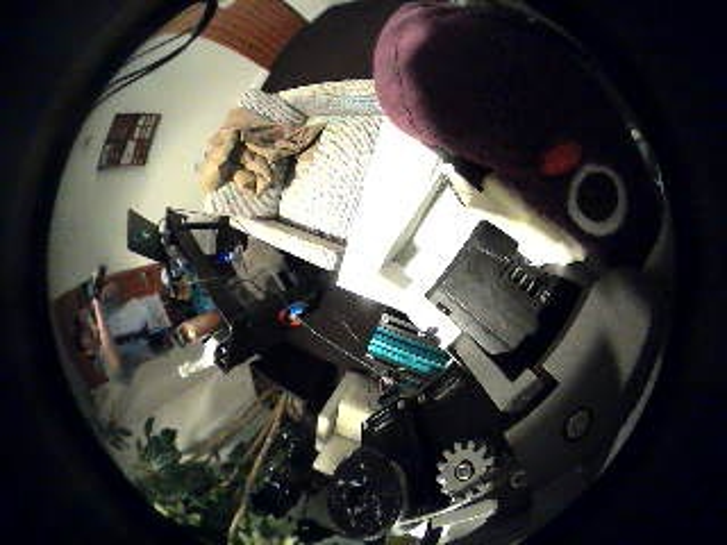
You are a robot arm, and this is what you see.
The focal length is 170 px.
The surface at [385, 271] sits 26.4 cm from the camera.
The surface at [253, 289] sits 112.1 cm from the camera.
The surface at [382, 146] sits 33.5 cm from the camera.
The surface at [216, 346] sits 48.5 cm from the camera.
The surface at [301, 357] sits 142.5 cm from the camera.
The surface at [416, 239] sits 34.8 cm from the camera.
